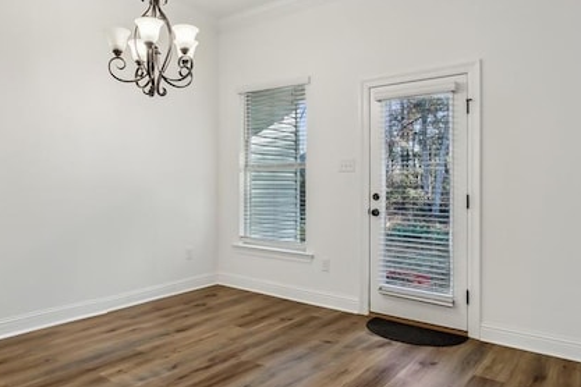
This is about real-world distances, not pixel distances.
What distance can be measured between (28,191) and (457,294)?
11.5ft

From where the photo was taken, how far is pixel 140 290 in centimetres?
428

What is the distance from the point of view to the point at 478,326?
11.8 feet

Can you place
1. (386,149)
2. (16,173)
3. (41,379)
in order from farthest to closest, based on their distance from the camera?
(386,149) → (16,173) → (41,379)

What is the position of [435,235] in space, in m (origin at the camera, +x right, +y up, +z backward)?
(1.17, -0.34, -3.79)

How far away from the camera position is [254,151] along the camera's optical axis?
16.4 feet

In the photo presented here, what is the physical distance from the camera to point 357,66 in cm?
418

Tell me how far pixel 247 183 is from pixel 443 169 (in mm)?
2168

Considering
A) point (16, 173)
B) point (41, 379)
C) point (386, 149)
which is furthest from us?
point (386, 149)

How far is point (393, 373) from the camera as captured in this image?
2908 millimetres

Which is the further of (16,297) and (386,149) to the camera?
(386,149)

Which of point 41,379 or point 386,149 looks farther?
point 386,149

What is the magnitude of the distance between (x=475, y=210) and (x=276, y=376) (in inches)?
78.0

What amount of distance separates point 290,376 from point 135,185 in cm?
241

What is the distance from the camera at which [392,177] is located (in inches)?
158

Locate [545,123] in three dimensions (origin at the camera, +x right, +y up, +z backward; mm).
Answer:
(1799, 506, -3337)

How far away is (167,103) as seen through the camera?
14.9 ft

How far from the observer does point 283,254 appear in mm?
4682

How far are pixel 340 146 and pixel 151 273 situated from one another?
225cm

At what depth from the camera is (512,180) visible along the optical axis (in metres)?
3.47

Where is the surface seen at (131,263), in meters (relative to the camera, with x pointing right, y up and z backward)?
(-1.54, -0.68, -4.21)

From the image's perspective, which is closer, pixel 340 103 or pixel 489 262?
pixel 489 262

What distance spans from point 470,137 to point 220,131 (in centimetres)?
272
